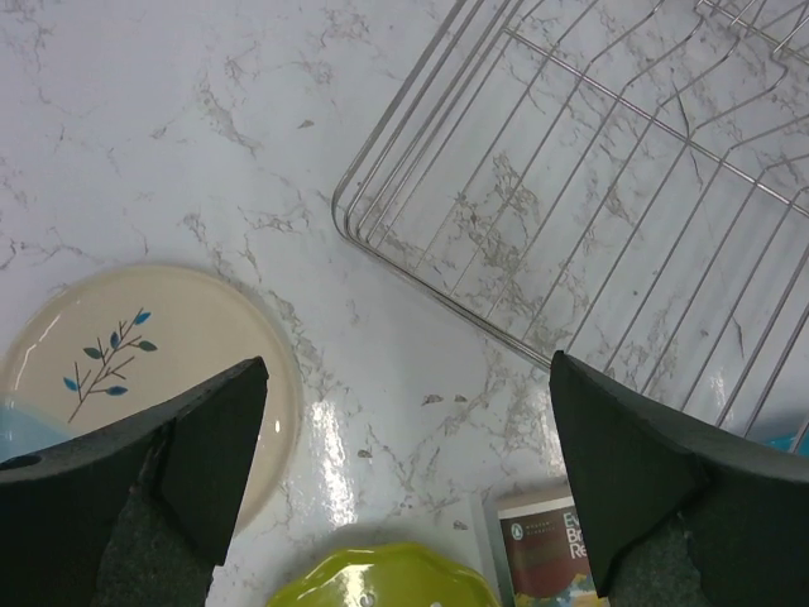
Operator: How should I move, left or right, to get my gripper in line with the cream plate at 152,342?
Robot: Should be left.
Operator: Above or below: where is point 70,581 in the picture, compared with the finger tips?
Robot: In the picture, point 70,581 is below the finger tips.
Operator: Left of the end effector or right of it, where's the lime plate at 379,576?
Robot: That's left.
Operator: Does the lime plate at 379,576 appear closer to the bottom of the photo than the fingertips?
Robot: Yes.
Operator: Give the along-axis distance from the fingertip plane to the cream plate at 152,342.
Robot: The cream plate at 152,342: 5.0in.
